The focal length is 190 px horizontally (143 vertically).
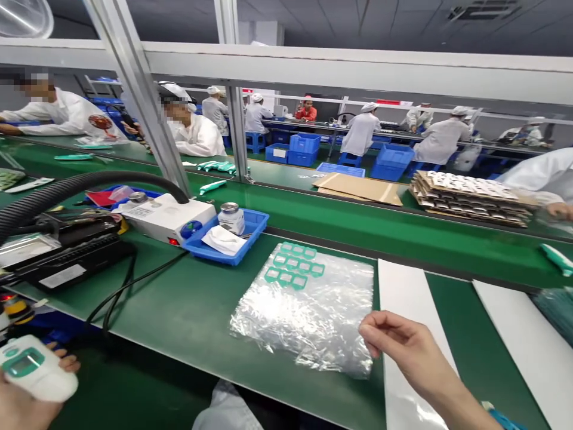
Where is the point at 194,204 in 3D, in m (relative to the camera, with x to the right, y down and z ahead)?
(-0.238, -0.036, 0.494)

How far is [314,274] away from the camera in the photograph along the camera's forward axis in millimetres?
411

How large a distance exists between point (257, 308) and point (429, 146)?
11.367 ft

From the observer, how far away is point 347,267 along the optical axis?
433mm

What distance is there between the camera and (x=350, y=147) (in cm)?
300.2

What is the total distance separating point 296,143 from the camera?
2.841 metres

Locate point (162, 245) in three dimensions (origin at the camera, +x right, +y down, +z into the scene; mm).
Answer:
(-329, 108, 509)

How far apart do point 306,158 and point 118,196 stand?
9.572 ft

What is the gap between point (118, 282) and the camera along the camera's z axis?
39.8 cm

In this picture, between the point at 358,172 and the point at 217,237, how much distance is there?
5.180 feet

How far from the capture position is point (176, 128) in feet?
4.012

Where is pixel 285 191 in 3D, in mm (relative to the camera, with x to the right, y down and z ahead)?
(-3, -141, 849)

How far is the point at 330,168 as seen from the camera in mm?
1744

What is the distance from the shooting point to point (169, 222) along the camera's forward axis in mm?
430

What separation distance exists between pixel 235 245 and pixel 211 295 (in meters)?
0.150

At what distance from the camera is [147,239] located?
1.693 feet
